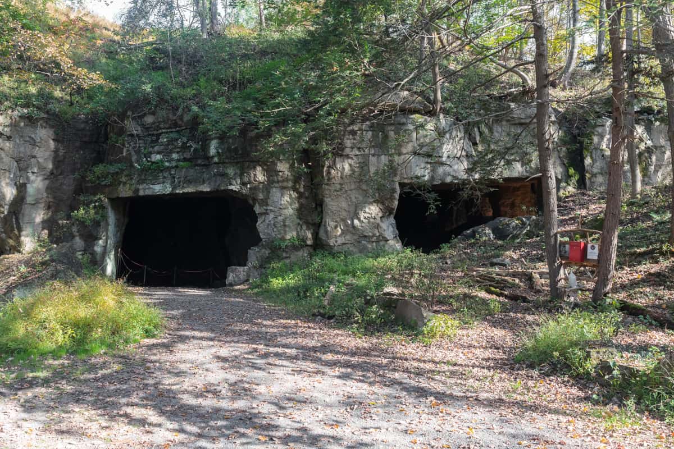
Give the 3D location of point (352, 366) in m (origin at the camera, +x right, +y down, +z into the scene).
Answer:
(0.22, 2.04, 6.99)

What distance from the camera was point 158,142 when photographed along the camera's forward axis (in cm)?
1592

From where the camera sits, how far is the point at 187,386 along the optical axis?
5.95 meters

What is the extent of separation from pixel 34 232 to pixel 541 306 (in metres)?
14.8

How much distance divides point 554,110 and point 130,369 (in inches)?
621

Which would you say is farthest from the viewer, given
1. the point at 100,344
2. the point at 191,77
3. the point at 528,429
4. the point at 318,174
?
the point at 191,77

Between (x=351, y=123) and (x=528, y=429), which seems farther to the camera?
(x=351, y=123)

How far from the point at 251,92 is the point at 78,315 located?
10.5 m

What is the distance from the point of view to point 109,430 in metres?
4.70

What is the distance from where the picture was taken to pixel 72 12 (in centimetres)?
2728

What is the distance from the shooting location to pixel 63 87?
16453 mm

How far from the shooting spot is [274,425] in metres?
4.94

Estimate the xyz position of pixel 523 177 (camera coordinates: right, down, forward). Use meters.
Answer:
(6.44, -1.64, 16.78)

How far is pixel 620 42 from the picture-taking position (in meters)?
9.04

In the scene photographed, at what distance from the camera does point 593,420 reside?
511 centimetres

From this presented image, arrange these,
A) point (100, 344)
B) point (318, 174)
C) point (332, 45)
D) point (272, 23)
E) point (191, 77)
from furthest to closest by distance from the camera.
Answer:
point (272, 23) → point (191, 77) → point (318, 174) → point (332, 45) → point (100, 344)

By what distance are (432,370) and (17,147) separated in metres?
14.7

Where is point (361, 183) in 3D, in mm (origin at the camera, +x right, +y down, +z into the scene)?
(816, -1330, 15852)

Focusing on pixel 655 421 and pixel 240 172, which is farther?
pixel 240 172

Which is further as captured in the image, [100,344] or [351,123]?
[351,123]

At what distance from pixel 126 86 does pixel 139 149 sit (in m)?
2.29

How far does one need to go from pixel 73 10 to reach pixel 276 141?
21.7 meters

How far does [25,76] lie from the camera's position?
15.6 metres
